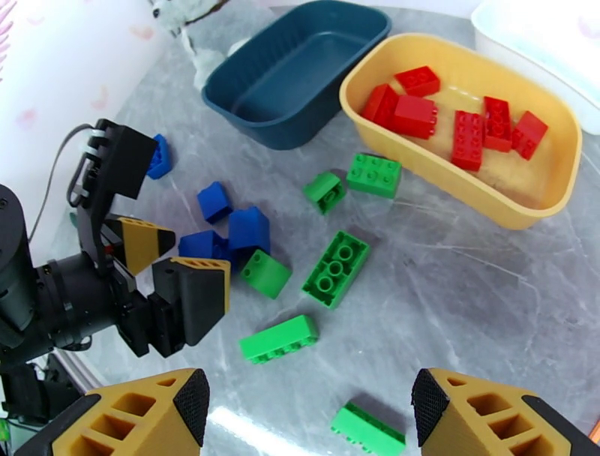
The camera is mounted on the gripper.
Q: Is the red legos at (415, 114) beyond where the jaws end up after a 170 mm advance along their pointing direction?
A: yes
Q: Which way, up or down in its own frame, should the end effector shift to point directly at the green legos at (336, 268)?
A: down
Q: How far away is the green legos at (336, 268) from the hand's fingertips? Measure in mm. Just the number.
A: 191
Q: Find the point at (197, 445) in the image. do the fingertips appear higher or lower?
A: higher
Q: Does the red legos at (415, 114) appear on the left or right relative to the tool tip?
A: right
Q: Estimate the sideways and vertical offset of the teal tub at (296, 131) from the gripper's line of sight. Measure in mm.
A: 14 to the left, 30 up
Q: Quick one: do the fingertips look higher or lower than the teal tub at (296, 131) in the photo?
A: lower
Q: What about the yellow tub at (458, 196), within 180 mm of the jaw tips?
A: no
